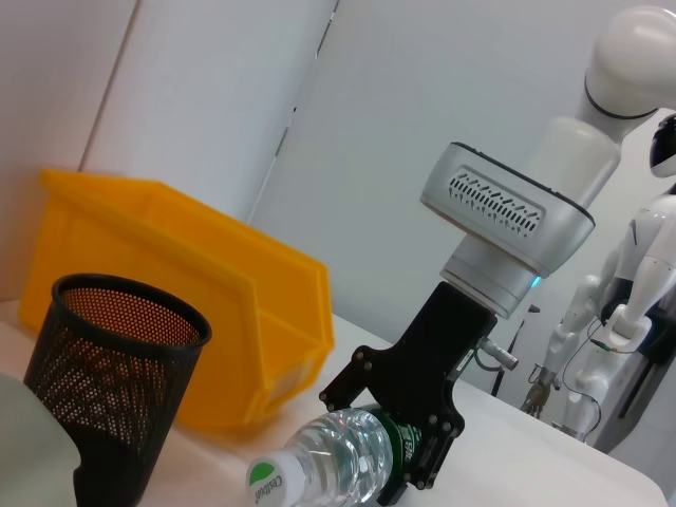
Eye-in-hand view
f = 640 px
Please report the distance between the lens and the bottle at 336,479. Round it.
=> roughly 37 centimetres
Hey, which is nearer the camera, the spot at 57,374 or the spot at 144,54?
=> the spot at 57,374
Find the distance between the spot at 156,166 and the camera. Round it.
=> roughly 63 centimetres
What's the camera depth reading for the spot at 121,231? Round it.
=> roughly 44 centimetres
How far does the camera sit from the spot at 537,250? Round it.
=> roughly 42 centimetres
